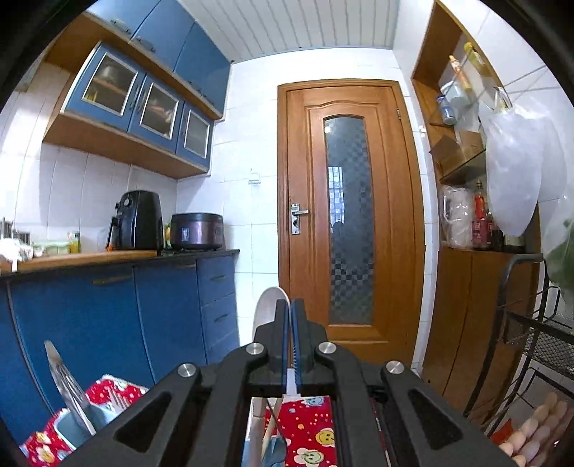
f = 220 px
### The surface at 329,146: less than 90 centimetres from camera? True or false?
False.

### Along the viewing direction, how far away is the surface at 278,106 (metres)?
About 1.266 metres from the camera.

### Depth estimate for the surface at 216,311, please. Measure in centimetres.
Estimated at 112.7 centimetres.

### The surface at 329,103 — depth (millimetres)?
1193 millimetres.

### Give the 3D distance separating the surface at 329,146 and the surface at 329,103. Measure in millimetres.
323 millimetres

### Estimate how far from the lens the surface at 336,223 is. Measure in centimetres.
About 123.0 centimetres from the camera.

